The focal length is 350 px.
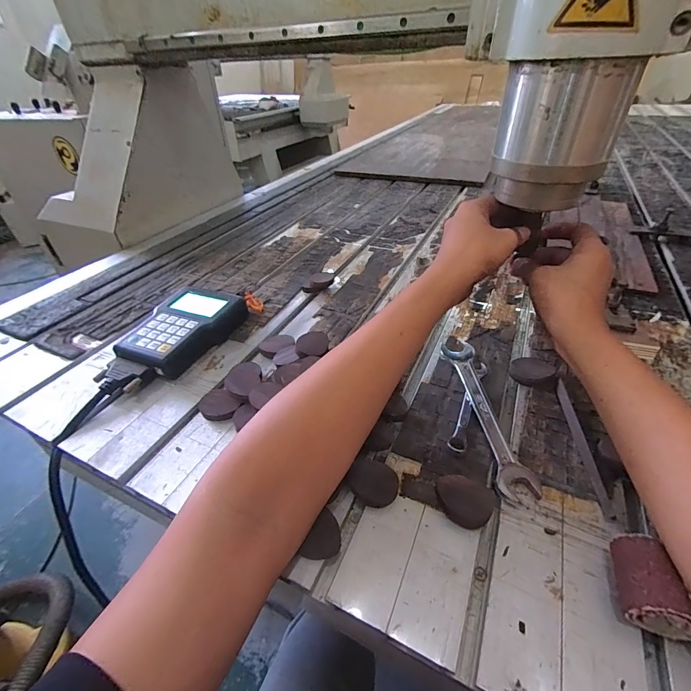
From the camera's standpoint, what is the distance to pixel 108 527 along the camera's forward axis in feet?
1.296

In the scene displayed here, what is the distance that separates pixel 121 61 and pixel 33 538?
123.4 centimetres

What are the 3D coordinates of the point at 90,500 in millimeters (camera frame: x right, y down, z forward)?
(-273, 166, 379)

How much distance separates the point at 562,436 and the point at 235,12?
0.740 m

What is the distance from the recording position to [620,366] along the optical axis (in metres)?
0.271

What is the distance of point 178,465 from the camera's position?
328mm

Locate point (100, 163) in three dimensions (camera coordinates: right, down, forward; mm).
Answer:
(-502, -374, 726)

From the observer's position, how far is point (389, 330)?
281 millimetres

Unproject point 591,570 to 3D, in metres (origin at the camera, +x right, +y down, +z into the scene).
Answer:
(0.173, 0.158, 0.249)

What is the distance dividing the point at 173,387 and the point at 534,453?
38.4 cm

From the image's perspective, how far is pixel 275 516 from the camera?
230 millimetres

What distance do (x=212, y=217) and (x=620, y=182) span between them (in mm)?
1068

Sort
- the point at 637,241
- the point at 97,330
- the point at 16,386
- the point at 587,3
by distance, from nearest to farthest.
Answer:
the point at 587,3 < the point at 16,386 < the point at 97,330 < the point at 637,241

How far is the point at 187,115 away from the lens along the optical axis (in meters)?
0.796

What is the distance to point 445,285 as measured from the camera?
0.302 metres

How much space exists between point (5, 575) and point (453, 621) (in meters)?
1.293

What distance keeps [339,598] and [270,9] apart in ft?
2.429

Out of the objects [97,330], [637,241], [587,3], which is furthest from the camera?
[637,241]

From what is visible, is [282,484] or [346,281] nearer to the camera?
[282,484]

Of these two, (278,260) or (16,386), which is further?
(278,260)

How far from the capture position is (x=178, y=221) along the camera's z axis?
85.2 centimetres

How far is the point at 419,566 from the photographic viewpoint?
0.838ft

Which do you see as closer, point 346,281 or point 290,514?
point 290,514
